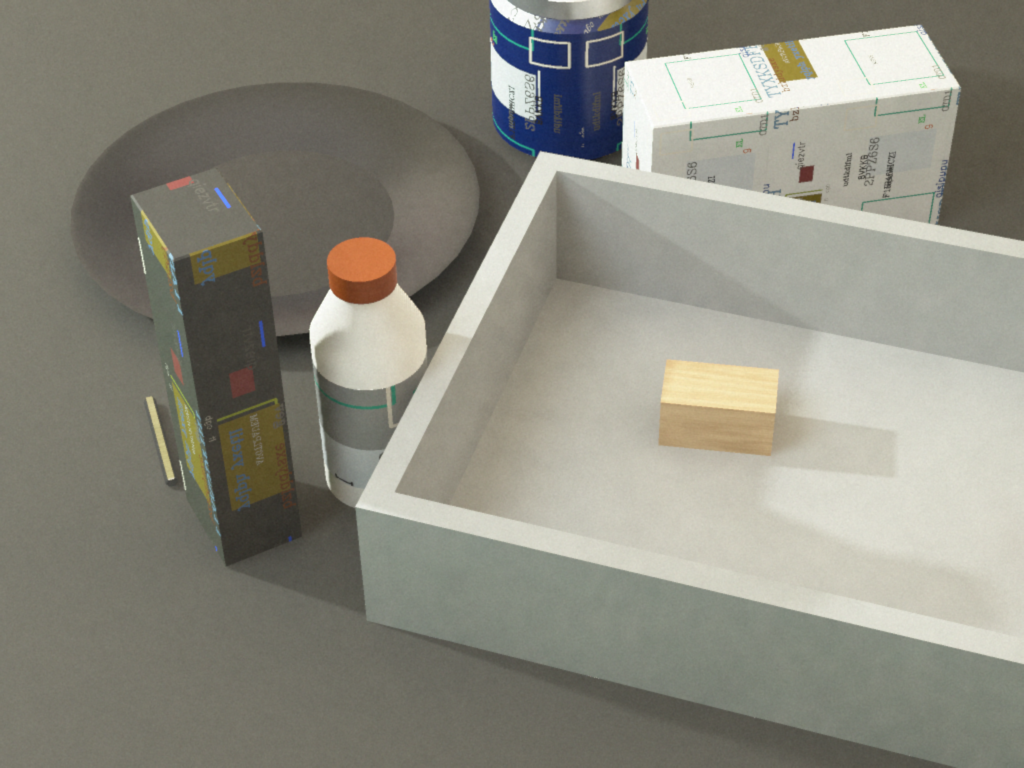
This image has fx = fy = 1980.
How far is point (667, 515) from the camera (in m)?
0.930
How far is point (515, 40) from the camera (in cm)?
108.2
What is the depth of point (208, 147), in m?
1.134
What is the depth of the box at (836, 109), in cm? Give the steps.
True span: about 17.5 cm
Endpoints: (625, 73), (953, 129)
Span in pixels = sqrt((953 - 625)^2 + (129 - 73)^2) = 333 px
Distance = focal length * true span / span in pixels = 1980 * 17.5 / 333 = 104.1 cm
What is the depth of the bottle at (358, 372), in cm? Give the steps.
True span: about 5.1 cm
Endpoints: (314, 377), (427, 365)
Span in pixels = sqrt((427 - 314)^2 + (377 - 365)^2) = 114 px
Distance = focal length * true span / span in pixels = 1980 * 5.1 / 114 = 88.6 cm
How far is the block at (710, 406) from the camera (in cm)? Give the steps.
True span: about 5.3 cm
Endpoints: (661, 402), (774, 412)
Span in pixels = sqrt((774 - 661)^2 + (412 - 402)^2) = 113 px
Distance = focal length * true span / span in pixels = 1980 * 5.3 / 113 = 92.9 cm
